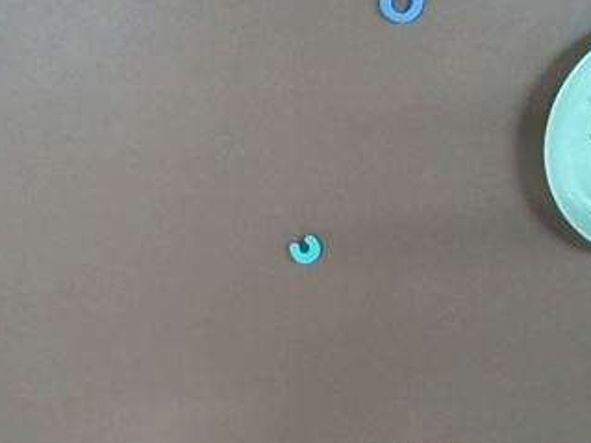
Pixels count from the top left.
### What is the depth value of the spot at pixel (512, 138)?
Around 61.0 cm.

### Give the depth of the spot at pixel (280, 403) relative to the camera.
The camera is 65.7 cm from the spot at pixel (280, 403).

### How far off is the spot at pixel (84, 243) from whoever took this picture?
The spot at pixel (84, 243) sits about 61.3 cm away.

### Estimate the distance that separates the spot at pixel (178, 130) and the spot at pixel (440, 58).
It comes to 22.2 cm.

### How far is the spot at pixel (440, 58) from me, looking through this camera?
The camera is 59.1 cm from the spot at pixel (440, 58).

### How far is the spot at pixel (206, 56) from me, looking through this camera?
58.1 cm, roughly.

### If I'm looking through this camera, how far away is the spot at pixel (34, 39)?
Looks like 57.1 cm.

